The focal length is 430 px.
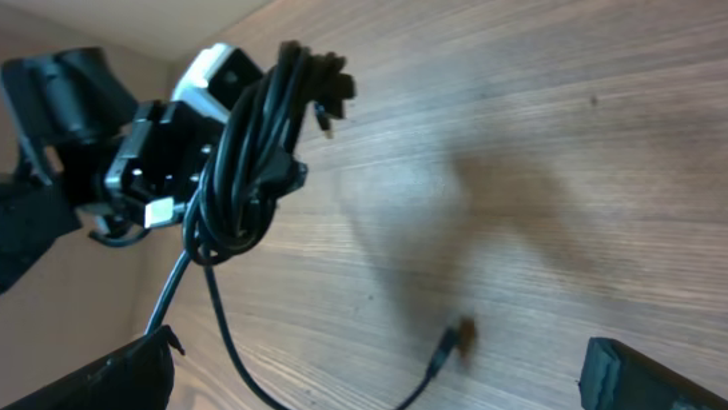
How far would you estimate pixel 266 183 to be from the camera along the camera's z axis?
224 mm

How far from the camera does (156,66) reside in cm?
96.1

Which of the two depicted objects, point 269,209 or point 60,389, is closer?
point 60,389

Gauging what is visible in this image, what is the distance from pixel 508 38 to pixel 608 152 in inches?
5.32

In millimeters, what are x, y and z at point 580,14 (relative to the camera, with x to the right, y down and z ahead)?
(164, -145, 316)

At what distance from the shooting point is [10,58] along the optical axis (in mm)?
797

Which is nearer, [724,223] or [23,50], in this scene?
[724,223]

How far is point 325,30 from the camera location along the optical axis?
0.560 meters

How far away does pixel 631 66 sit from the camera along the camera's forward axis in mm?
285

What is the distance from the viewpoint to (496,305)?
1.099 feet

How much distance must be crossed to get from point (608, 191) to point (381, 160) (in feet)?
0.735

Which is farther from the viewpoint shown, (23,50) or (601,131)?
(23,50)

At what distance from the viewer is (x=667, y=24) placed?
272 millimetres

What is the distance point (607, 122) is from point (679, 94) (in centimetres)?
4.5

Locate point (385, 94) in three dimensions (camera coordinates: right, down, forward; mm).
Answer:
(23, -119, 461)

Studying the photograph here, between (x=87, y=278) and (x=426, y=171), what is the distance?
784 millimetres

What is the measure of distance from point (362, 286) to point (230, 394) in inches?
11.76

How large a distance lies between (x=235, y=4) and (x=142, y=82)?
0.356m

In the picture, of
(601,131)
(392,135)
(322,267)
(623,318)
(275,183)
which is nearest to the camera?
(275,183)

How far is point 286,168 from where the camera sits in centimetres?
22.4

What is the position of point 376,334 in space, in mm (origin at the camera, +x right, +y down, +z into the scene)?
(12, 126, 423)

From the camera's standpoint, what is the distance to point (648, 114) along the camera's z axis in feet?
0.900

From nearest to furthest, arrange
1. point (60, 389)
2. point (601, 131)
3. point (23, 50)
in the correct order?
point (60, 389) → point (601, 131) → point (23, 50)
